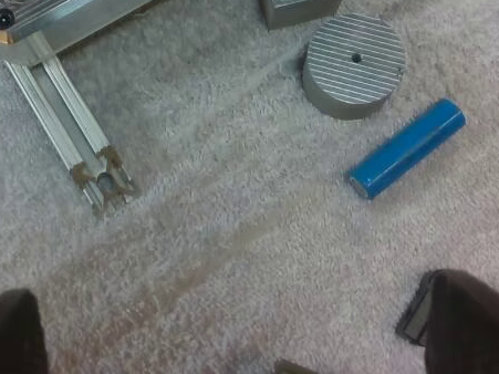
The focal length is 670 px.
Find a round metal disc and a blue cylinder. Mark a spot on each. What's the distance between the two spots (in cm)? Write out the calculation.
Round metal disc: at (355, 63), depth ≈ 34.2 cm
Blue cylinder: at (385, 166), depth ≈ 34.0 cm
Difference in the image plane ≈ 5.4 cm
Depth difference = 34.2 - 34.0 = 0.2 cm
Distance = √(difference in the image plane² + depth difference²) = √(5.4² + 0.2²) = 5.4 cm
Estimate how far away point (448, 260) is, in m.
0.341
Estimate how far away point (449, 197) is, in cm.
34.9
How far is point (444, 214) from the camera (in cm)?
34.7
